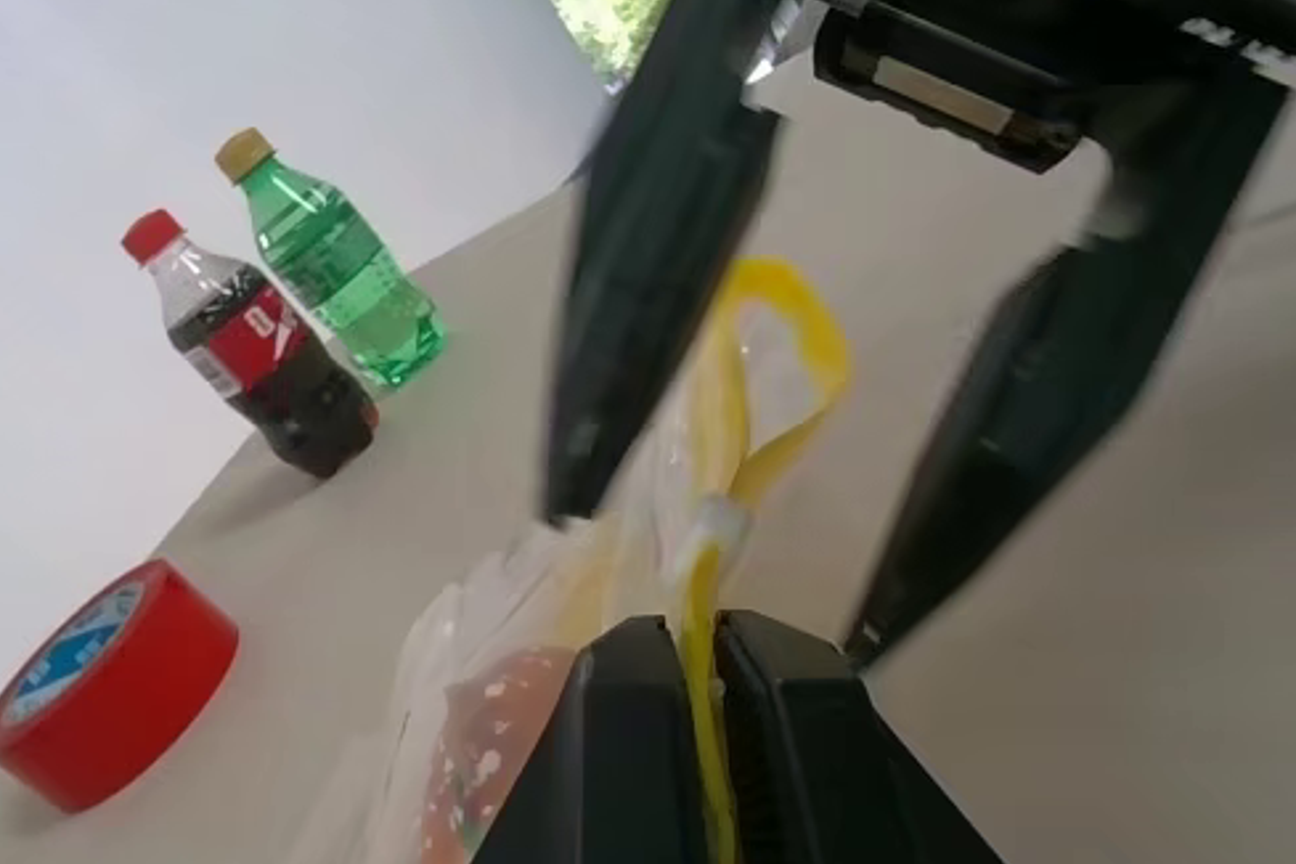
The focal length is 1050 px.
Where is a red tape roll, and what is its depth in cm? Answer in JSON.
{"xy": [109, 690], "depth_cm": 43.5}
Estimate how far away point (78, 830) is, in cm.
44.2
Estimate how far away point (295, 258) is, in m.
0.57
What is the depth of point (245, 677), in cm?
45.3
